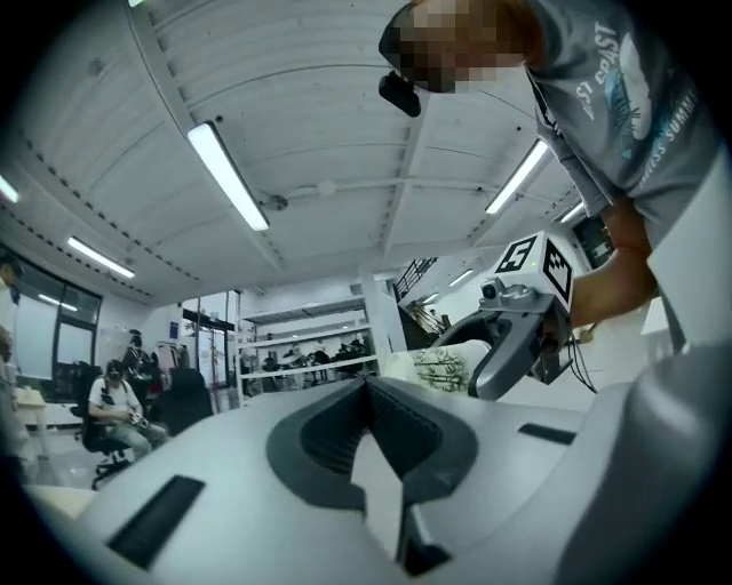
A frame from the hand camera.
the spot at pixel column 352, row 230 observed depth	268.9 centimetres
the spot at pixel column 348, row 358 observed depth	234.8 centimetres
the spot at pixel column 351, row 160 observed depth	154.2 centimetres
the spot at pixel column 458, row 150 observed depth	152.2 centimetres
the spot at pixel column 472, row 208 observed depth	261.9 centimetres
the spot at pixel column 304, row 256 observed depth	309.7 centimetres
